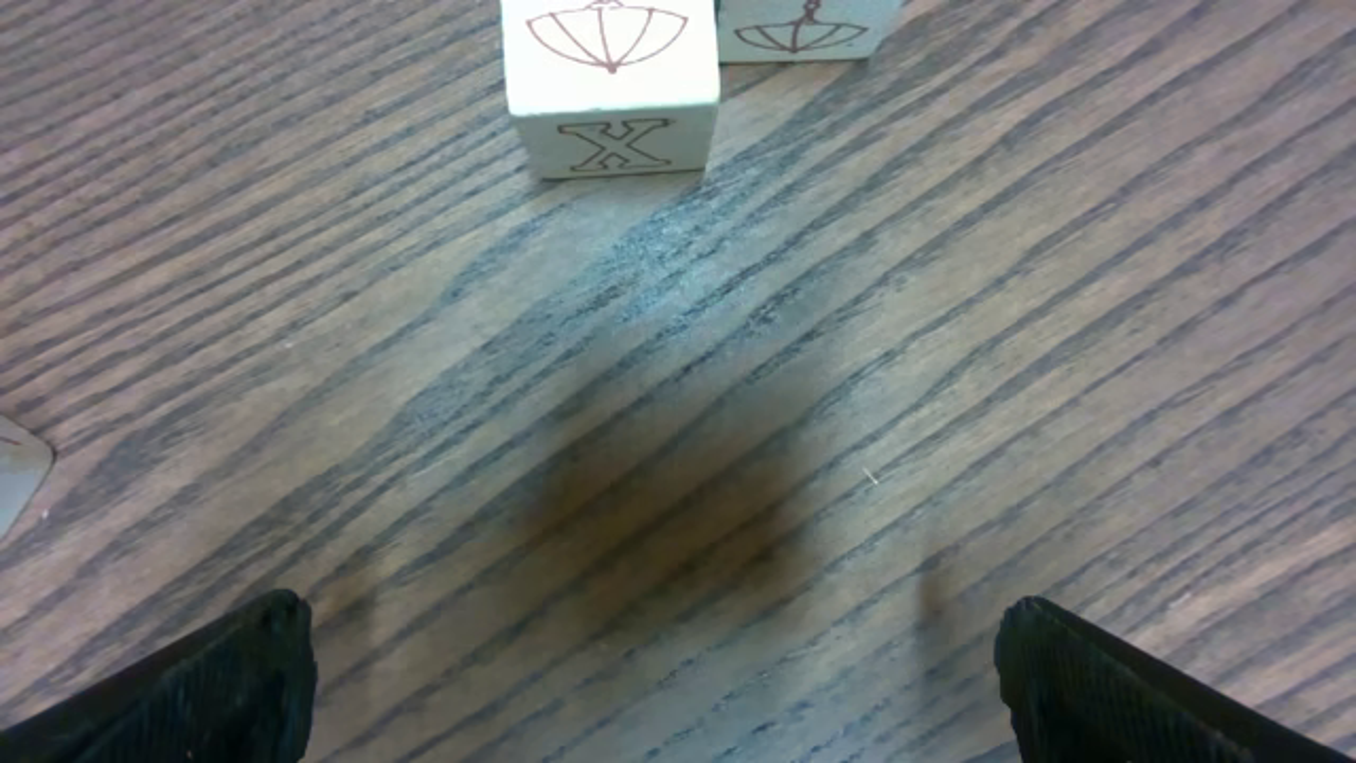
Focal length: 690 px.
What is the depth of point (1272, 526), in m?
0.125
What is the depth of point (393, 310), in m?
0.122
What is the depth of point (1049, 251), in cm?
12.5
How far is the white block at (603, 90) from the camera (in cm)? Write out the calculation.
Real size ~ 2.9 cm
Edge pixels: (505, 90), (719, 90)
Size in the image = 719 - 505 = 214 px
Distance = focal length * real size / size in the image = 690 * 2.9 / 214 = 9.4 cm
